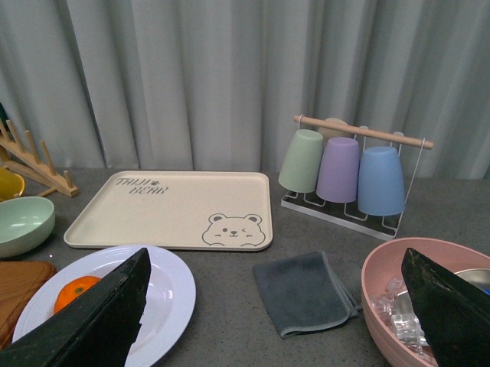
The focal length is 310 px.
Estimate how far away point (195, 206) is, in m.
0.66
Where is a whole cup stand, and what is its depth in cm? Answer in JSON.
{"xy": [321, 207], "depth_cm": 64.6}
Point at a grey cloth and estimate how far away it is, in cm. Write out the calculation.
Location: (302, 290)
Endpoints: (263, 303), (344, 285)
Size in the image = sqrt((344 - 263)^2 + (303 - 285)^2) = 83 px
True size ≈ 12.5 cm
Depth = focal length * true size / size in the image = 310 * 12.5 / 83 = 46.7 cm
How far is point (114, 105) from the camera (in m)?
0.72
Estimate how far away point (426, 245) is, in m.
0.42
